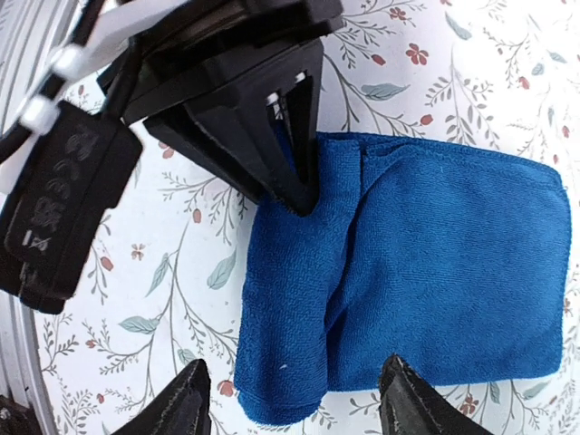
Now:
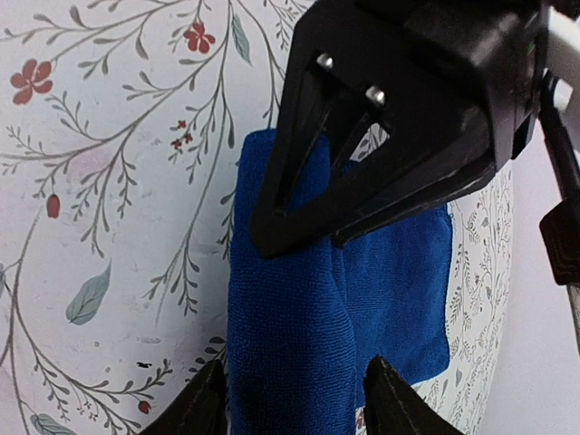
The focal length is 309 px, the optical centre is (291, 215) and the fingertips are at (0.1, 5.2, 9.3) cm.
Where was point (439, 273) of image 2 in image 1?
[554, 255]
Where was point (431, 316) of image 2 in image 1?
[543, 305]
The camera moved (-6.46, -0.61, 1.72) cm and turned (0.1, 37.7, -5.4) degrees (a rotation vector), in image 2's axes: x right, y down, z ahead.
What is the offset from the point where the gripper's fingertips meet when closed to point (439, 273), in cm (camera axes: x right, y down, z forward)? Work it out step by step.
Match in image 1: (554, 255)
Lens distortion: too large to triangulate
Estimated depth: about 21.9 cm
Right of the camera: about 11.6 cm
Down from the camera: about 4.5 cm
From the fingertips = (right, down, depth) - fingertips = (11.6, 4.5, 21.9) - (0.1, 5.2, 9.3) = (11.5, -0.7, 12.6) cm
Is that point where the fingertips would close? no
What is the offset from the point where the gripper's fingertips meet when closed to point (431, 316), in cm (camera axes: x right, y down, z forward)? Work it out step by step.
Match in image 1: (543, 305)
Lens distortion: too large to triangulate
Estimated depth: about 21.4 cm
Right of the camera: about 10.9 cm
Down from the camera: about 7.8 cm
From the fingertips = (right, down, depth) - fingertips = (10.9, 7.8, 21.4) - (0.1, 5.2, 9.3) = (10.8, 2.6, 12.1) cm
Is that point where the fingertips would close? no
